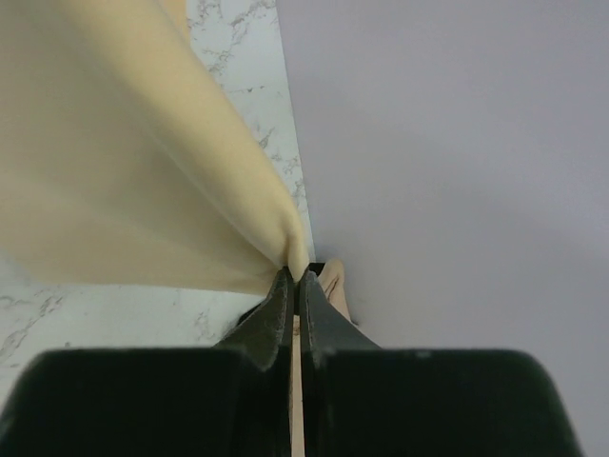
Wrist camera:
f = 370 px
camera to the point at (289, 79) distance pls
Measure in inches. The point at (289, 79) has a depth from the camera of 21.3 inches.
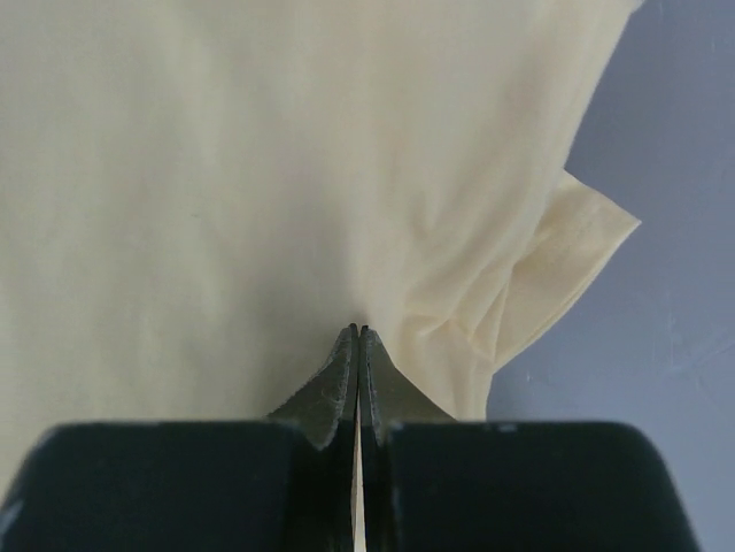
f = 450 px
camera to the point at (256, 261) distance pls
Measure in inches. The point at (256, 261) has a depth from the camera of 6.2 inches.
